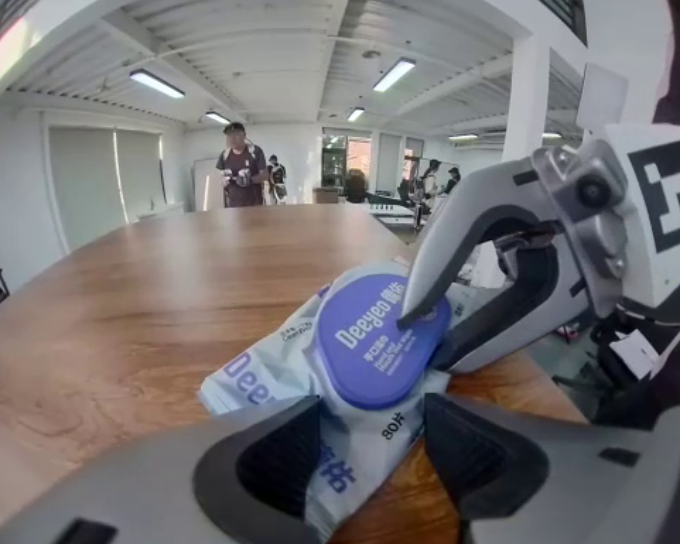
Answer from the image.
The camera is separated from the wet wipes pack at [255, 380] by 10.6 centimeters.
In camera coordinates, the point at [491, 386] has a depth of 11.2 centimeters.
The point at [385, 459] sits 7.3 centimeters from the camera.
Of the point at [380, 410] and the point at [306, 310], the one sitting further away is the point at [306, 310].
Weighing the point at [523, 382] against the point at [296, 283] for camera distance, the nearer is the point at [523, 382].
